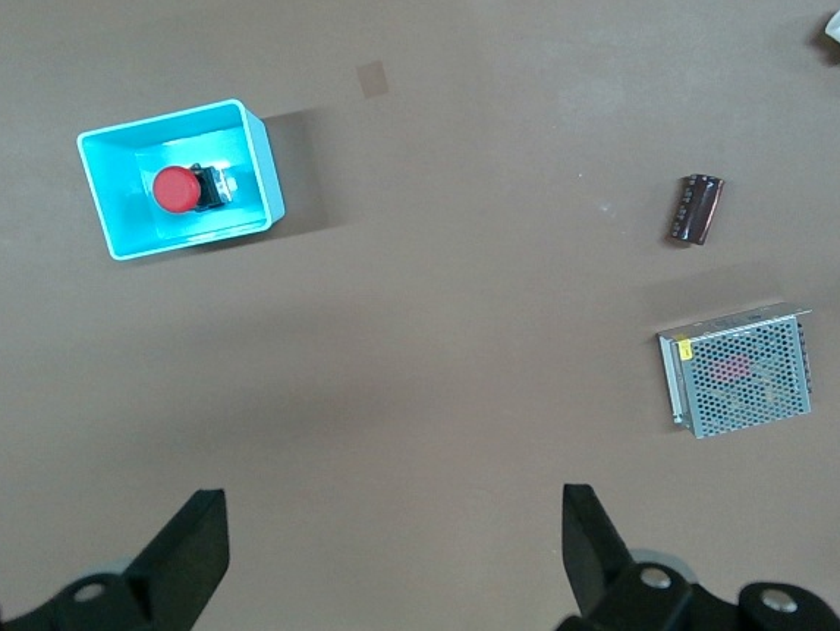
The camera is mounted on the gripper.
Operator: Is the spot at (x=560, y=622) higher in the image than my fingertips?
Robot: no
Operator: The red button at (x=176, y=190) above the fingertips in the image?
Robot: yes
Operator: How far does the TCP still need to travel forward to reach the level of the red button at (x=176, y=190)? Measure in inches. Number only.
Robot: 12.2
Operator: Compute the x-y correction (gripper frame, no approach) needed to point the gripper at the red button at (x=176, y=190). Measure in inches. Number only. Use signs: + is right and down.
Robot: (-7.9, -4.5)
